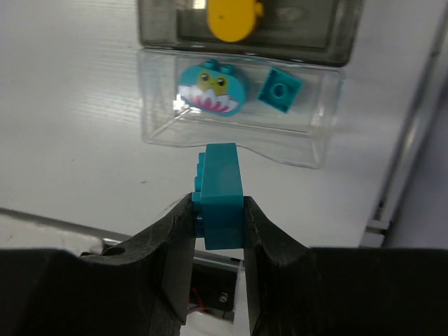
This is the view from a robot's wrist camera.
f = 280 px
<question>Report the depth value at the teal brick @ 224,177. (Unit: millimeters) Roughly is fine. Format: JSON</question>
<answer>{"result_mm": 138}</answer>
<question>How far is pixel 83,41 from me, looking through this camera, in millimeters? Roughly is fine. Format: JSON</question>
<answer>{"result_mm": 295}</answer>
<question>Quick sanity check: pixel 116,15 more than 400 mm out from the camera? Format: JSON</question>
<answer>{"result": false}</answer>
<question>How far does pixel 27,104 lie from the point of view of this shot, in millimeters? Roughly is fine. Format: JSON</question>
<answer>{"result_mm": 344}</answer>
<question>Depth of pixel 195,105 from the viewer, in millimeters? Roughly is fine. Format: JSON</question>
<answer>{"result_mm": 262}</answer>
